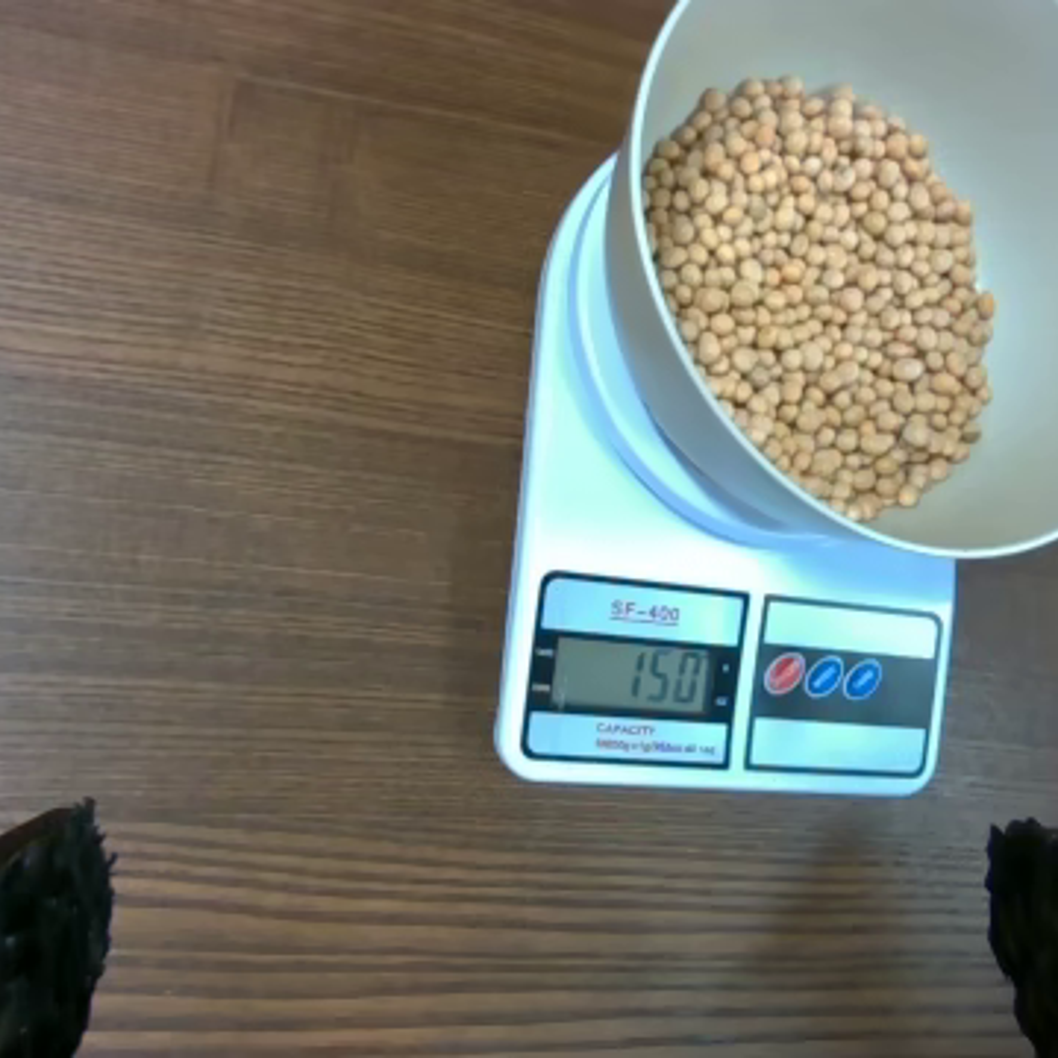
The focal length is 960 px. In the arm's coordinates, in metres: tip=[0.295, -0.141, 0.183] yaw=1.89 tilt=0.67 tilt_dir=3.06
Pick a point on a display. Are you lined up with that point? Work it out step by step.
Display: at (633, 677)
Where the gripper would land, going straight down: (376, 741)
Offset right in the picture ≈ 0.074 m
Offset up in the picture ≈ 0.019 m
Picture right, in the arm's axes = (cos(yaw), sin(yaw)) = (cos(1.89), sin(1.89)) = (-0.314, 0.949)
Picture up, in the arm's axes = (-sin(yaw), cos(yaw)) = (-0.949, -0.314)
Move = offset right * picture right + offset up * picture up = 0.074 * (-0.314, 0.949) + 0.019 * (-0.949, -0.314) = (-0.041, 0.064) m
Target = tip + move = (0.295, -0.141) + (-0.041, 0.064) = (0.254, -0.077) m
Length of the move = sqrt((-0.041)^2 + 0.064^2) = 0.076 m
Lined up (within 0.02 m)? 0.076 >= 0.02, so no
